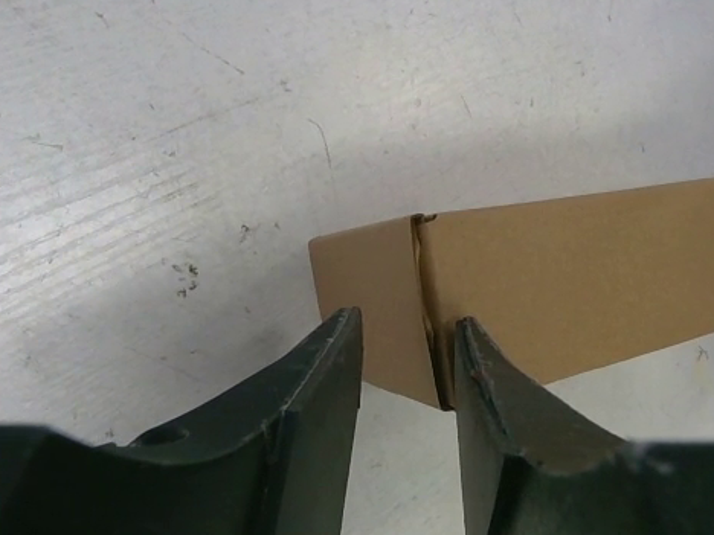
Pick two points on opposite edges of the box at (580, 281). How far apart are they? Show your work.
Real size ~ 4.9 cm
Edge pixels: (568, 198), (593, 367)
Size in the image = sqrt((593 - 568)**2 + (367 - 198)**2) = 171 px
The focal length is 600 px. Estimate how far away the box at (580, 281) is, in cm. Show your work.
Depth = focal length * real size / size in the image = 600 * 4.9 / 171 = 17.2 cm
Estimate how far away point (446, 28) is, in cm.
26.1
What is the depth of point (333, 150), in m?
0.237
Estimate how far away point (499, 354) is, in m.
0.113
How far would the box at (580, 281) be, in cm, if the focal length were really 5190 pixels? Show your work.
Depth = focal length * real size / size in the image = 5190 * 4.9 / 171 = 148.7 cm
